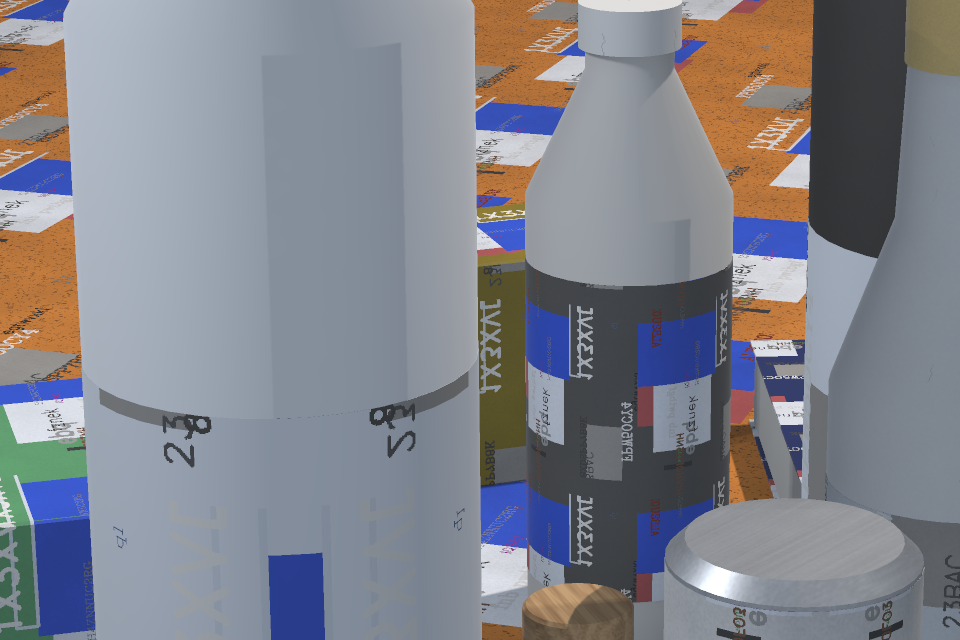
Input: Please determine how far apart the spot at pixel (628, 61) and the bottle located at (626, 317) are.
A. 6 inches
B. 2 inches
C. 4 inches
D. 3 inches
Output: D. 3 inches
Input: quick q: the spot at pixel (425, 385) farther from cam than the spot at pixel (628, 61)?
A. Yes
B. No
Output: B. No
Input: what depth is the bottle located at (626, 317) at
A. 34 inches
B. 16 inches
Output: A. 34 inches
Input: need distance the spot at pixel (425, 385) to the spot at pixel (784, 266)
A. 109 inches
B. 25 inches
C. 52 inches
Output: B. 25 inches
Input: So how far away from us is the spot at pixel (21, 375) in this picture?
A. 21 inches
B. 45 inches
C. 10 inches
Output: B. 45 inches
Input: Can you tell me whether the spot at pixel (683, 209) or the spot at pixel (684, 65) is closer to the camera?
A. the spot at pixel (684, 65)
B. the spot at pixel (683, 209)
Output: B. the spot at pixel (683, 209)
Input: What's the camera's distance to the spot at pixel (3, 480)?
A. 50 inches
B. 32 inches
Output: B. 32 inches
